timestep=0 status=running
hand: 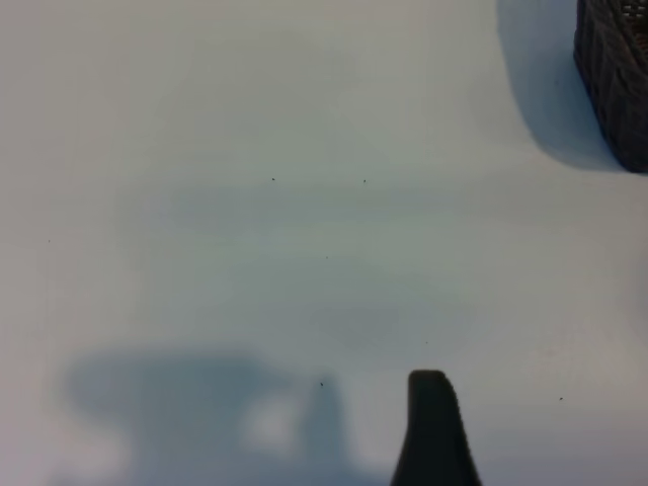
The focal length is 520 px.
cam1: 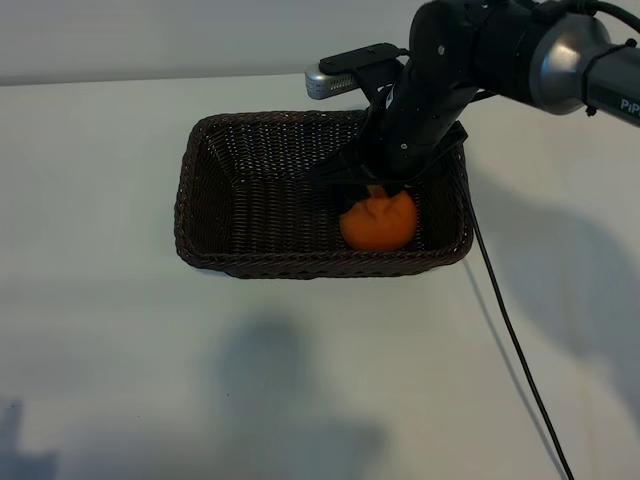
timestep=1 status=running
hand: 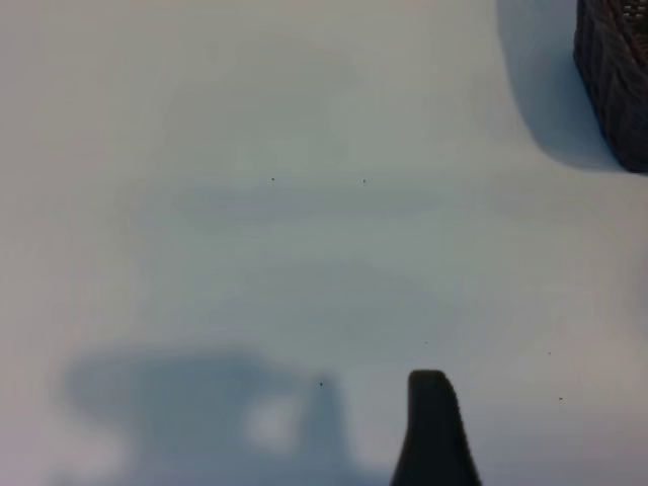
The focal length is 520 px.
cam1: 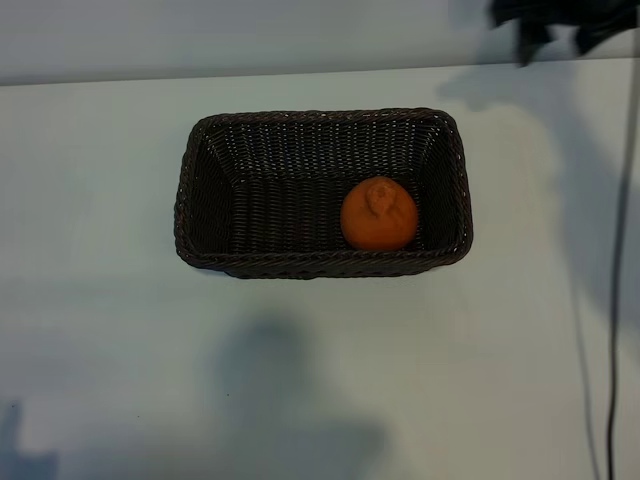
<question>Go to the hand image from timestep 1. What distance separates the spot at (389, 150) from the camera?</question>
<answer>377 millimetres</answer>
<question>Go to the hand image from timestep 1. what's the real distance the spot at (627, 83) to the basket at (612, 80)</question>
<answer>18 millimetres</answer>
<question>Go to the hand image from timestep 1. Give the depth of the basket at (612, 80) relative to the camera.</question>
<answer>350 millimetres</answer>
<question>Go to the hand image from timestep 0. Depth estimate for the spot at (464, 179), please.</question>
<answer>366 millimetres</answer>
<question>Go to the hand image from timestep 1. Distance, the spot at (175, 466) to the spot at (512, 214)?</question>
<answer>255 millimetres</answer>
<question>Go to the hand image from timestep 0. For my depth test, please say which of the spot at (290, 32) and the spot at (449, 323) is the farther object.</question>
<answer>The spot at (290, 32)</answer>
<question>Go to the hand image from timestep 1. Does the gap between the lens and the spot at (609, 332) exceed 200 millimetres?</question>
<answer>Yes</answer>
